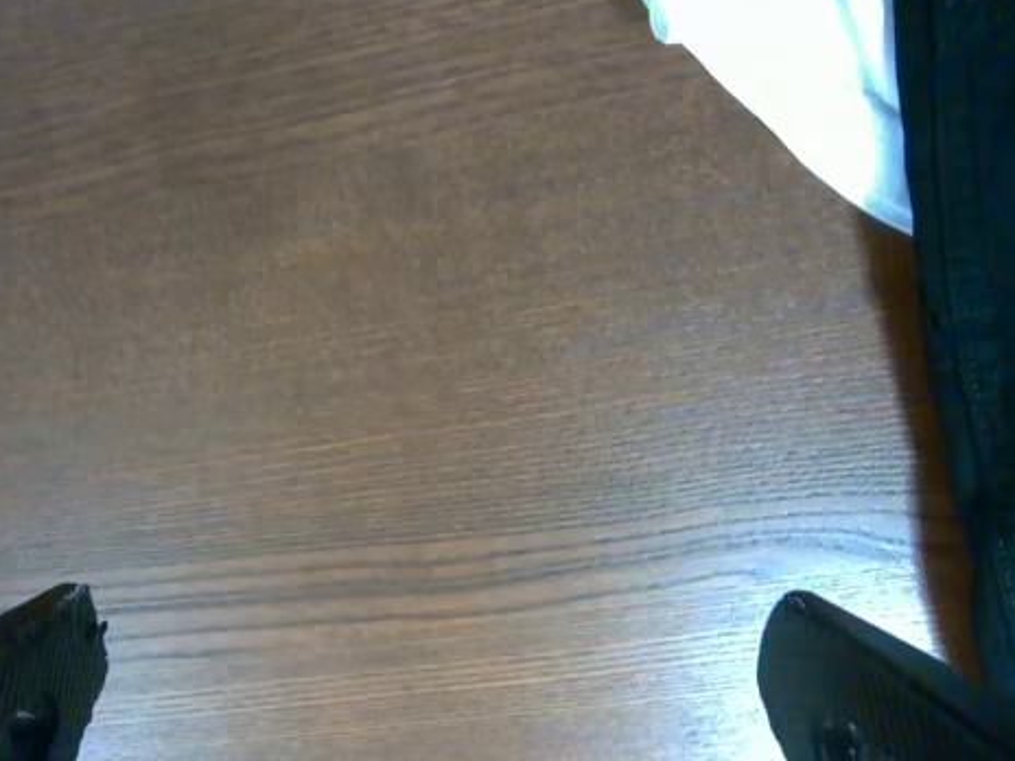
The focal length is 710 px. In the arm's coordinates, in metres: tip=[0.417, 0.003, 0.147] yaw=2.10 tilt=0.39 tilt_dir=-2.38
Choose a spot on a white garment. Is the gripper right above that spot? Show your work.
White garment: at (784, 31)
Spot straight below the gripper: (473, 439)
Offset right in the image ≈ 0.099 m
Offset up in the image ≈ 0.137 m
Image right, in the arm's axes = (cos(yaw), sin(yaw)) = (cos(2.10), sin(2.10)) = (-0.505, 0.863)
Image up, in the arm's axes = (-sin(yaw), cos(yaw)) = (-0.863, -0.505)
Move = offset right · image right + offset up · image up = 0.099 · (-0.505, 0.863) + 0.137 · (-0.863, -0.505) = (-0.168, 0.016) m
Target = tip + move = (0.417, 0.003) + (-0.168, 0.016) = (0.249, 0.019) m
Distance to move = √((-0.168)² + 0.016²) = 0.169 m
Lined up (within 0.02 m)? 0.169 ≥ 0.02, so no
